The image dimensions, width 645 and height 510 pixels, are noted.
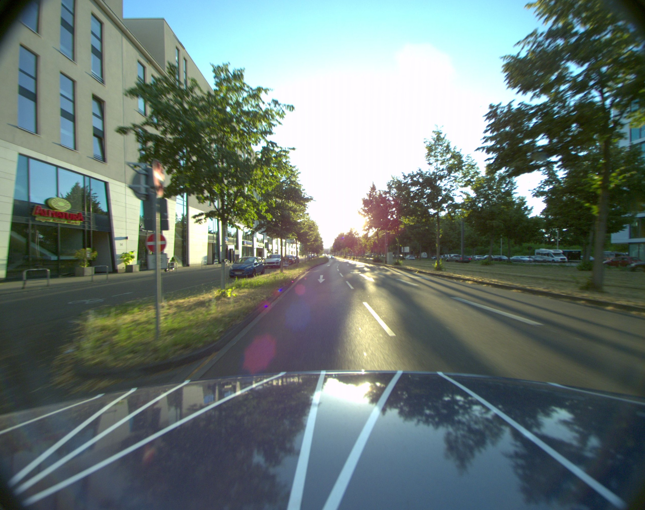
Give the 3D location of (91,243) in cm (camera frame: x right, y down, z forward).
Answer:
(-1633, -96, 1591)

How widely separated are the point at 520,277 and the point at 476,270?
580 centimetres

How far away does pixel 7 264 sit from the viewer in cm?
1157

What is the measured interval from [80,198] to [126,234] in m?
3.71

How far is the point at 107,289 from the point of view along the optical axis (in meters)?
11.0

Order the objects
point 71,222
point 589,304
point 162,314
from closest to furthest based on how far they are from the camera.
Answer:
point 162,314 < point 589,304 < point 71,222

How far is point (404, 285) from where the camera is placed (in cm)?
1170

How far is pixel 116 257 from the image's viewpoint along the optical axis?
1767 centimetres

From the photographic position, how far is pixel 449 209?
1579cm

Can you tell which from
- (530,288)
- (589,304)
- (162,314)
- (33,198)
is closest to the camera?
(162,314)

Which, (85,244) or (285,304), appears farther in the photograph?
(85,244)

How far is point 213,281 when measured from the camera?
1446cm

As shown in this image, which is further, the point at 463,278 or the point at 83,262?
the point at 83,262

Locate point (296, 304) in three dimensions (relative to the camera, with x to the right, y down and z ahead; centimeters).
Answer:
(-95, 162, 789)

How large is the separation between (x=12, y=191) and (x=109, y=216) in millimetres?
5424

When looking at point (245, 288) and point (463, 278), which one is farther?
point (463, 278)

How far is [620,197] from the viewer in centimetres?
1510

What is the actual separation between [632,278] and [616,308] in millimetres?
12439

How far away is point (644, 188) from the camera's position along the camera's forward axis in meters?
14.1

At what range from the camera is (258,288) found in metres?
9.92

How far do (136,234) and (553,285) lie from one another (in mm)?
28382

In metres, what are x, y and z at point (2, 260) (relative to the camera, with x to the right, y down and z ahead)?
(-16.16, 0.16, 11.41)

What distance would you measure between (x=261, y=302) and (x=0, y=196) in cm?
1539
